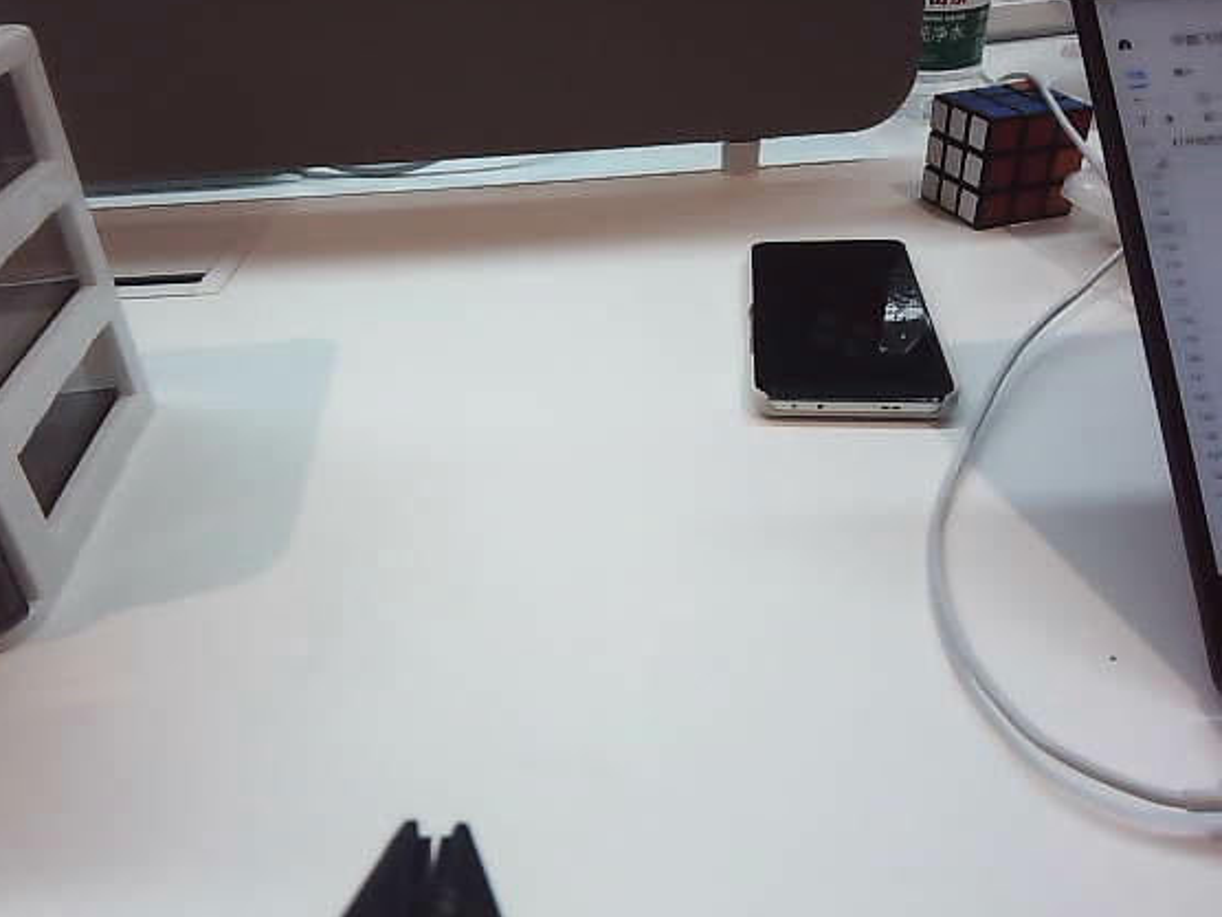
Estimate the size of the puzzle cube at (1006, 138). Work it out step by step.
Actual size: about 7.9 cm
Edges: (995, 226), (1015, 80)
Size in pixels = sqrt((1015 - 995)^2 + (226 - 80)^2) = 147 px
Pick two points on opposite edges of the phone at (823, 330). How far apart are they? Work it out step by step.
Actual size: about 7.6 cm
Edges: (750, 330), (935, 330)
Size in pixels = 935 - 750 = 185 px
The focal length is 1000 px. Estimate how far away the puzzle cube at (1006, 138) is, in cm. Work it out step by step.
Depth = focal length * actual size / size in pixels = 1000 * 7.9 / 147 = 53.7 cm
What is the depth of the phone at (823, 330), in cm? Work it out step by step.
Depth = focal length * actual size / size in pixels = 1000 * 7.6 / 185 = 41.1 cm
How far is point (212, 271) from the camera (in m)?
0.570
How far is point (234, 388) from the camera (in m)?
0.453
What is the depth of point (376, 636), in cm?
31.1
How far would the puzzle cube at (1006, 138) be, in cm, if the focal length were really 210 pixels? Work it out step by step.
Depth = focal length * actual size / size in pixels = 210 * 7.9 / 147 = 11.3 cm
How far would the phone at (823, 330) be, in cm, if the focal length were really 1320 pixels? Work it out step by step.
Depth = focal length * actual size / size in pixels = 1320 * 7.6 / 185 = 54.2 cm
